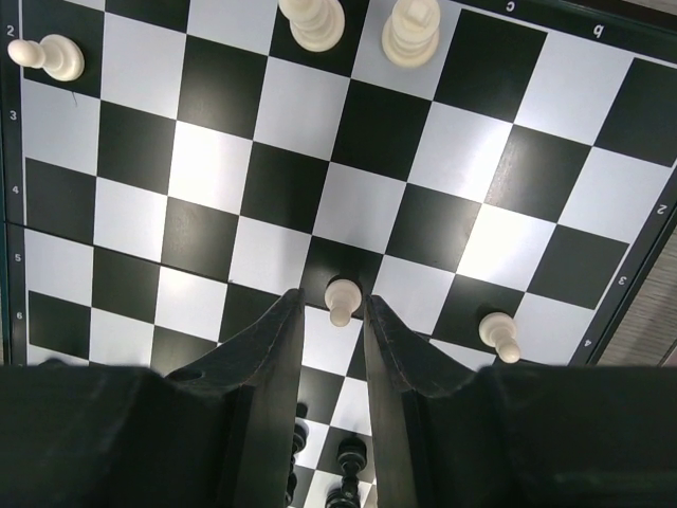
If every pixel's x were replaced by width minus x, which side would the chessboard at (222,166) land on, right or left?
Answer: Right
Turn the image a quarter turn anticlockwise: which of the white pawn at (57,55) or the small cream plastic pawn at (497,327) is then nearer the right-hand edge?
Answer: The small cream plastic pawn
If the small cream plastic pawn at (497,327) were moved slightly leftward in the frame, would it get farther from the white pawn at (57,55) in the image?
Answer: No
